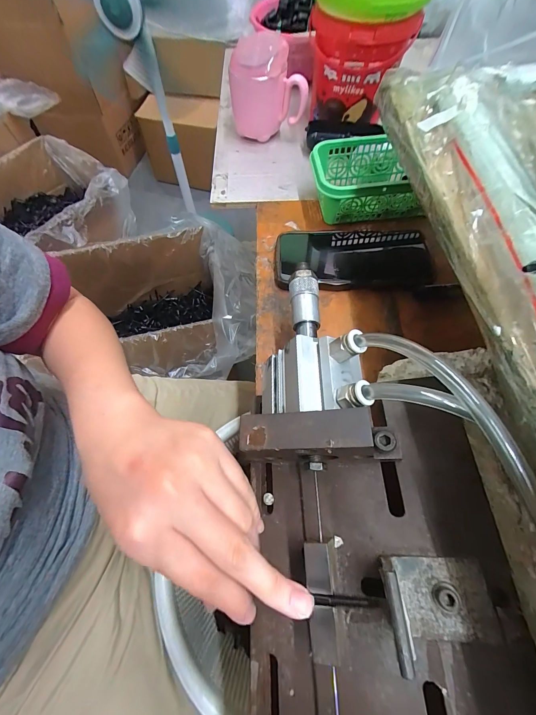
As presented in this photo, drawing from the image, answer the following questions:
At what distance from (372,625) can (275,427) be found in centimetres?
12.5

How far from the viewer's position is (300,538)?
0.653 feet

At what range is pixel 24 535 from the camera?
0.230m

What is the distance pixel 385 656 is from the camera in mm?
165

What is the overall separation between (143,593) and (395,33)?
0.723 m

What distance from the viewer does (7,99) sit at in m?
0.995

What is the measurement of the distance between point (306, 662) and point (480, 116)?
356 millimetres

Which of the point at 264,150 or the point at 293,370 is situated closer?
the point at 293,370

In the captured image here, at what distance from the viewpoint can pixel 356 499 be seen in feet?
0.652

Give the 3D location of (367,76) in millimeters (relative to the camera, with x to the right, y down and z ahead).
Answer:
(124, -360, 371)

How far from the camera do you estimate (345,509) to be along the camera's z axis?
0.650ft

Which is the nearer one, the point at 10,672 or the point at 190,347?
the point at 10,672

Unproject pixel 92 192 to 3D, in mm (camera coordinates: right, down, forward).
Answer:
(-527, -494, 825)

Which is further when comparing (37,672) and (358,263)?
(358,263)

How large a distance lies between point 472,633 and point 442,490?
0.215 ft

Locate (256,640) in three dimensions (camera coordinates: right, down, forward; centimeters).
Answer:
(-0.8, 17.2, 18.3)

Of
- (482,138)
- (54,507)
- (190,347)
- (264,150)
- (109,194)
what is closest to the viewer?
(482,138)

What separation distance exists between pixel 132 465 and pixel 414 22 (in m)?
0.544

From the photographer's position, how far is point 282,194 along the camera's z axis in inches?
15.55

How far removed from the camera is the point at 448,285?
0.999 feet

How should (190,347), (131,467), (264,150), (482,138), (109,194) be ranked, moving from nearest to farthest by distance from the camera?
(131,467) < (482,138) < (264,150) < (190,347) < (109,194)

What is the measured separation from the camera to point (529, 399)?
0.133 m

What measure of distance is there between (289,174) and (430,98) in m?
0.214
